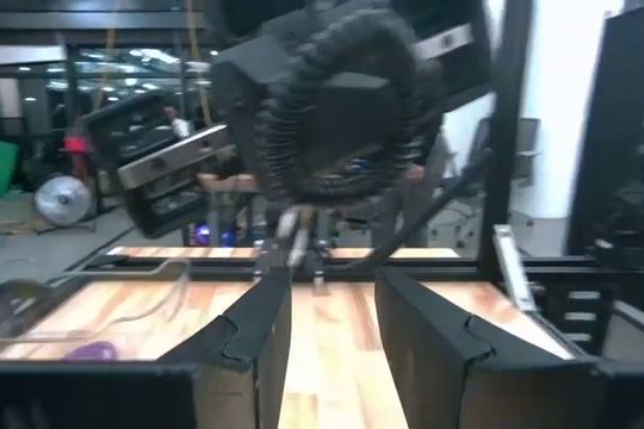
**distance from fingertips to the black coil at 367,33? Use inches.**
The fingertips are 2.6 inches from the black coil at 367,33.

